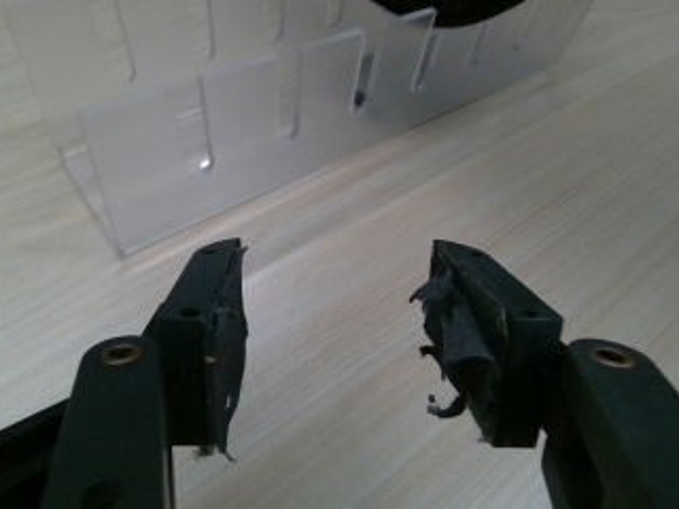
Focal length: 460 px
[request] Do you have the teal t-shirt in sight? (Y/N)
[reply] N
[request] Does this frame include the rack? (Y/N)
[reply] Y
